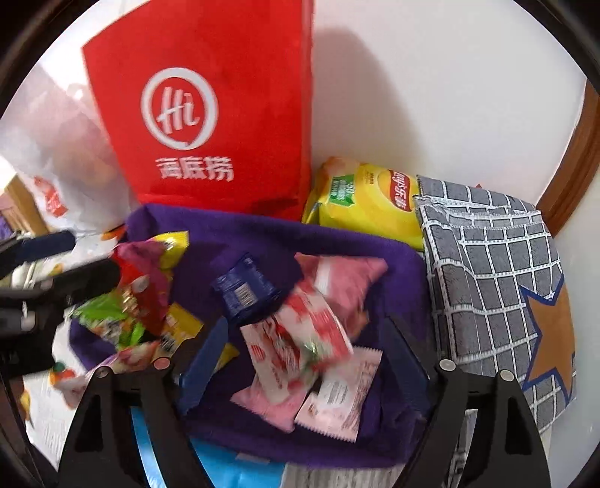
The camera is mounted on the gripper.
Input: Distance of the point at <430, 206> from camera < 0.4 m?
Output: yes
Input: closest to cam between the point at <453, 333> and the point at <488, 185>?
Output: point at <453, 333>
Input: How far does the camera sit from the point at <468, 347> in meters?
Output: 0.138
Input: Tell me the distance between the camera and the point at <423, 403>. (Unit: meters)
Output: 0.059
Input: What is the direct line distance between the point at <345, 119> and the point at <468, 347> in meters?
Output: 0.284
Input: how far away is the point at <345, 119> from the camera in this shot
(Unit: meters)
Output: 0.257
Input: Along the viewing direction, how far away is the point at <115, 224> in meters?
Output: 0.261
